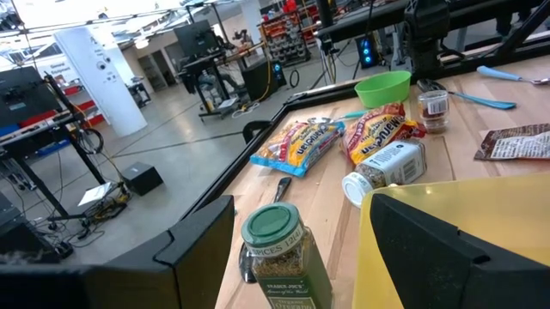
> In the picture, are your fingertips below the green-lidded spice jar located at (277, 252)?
No.
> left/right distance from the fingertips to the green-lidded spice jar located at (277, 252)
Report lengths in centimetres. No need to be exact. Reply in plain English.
The sideways correction needed to align the end effector with the green-lidded spice jar located at (277, 252) is 1 centimetre to the left.
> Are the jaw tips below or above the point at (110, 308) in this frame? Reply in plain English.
The jaw tips appear above the point at (110, 308) in the frame.
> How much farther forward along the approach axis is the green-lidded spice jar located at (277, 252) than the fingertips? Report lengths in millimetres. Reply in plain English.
The axial distance from the jaws to the green-lidded spice jar located at (277, 252) is 67 millimetres.
